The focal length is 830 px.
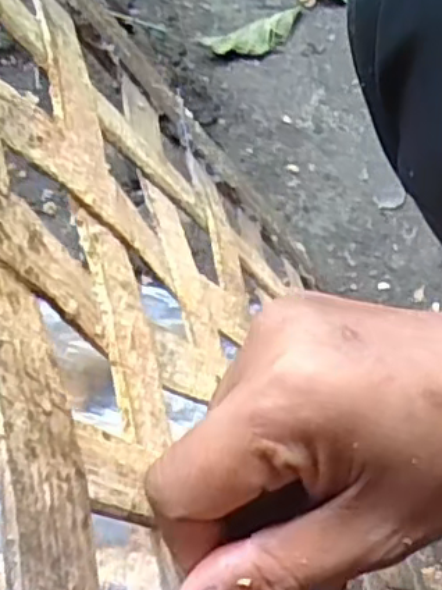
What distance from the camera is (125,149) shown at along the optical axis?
0.37 meters

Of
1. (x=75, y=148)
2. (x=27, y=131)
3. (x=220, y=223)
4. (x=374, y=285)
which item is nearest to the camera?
(x=27, y=131)

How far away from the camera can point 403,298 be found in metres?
0.68

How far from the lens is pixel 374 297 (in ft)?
2.26

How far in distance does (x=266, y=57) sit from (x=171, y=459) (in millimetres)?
668

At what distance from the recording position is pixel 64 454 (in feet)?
0.63

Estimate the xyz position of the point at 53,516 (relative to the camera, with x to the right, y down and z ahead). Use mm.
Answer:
(-35, 47, 177)

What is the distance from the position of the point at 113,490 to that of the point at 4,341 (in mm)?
50

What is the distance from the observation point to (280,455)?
7.66 inches

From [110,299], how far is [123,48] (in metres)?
0.18

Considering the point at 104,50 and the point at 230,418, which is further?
the point at 104,50

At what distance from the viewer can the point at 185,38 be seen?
82.6 cm

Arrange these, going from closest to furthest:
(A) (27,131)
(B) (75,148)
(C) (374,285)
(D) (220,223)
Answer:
(A) (27,131), (B) (75,148), (D) (220,223), (C) (374,285)

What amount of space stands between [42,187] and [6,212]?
5.3cm

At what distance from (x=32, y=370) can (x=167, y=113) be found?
10.83 inches

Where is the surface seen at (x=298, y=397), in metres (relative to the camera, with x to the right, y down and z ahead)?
(0.018, 0.024, 0.192)

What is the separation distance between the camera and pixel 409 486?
0.20 m

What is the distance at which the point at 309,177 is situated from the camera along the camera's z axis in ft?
2.40

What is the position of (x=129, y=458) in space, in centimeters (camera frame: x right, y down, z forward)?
(-2.5, 4.5, 22.8)

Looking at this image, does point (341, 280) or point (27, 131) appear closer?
point (27, 131)

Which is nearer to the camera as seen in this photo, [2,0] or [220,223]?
[2,0]

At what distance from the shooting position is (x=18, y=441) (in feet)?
0.58

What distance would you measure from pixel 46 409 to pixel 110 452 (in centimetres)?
3.4
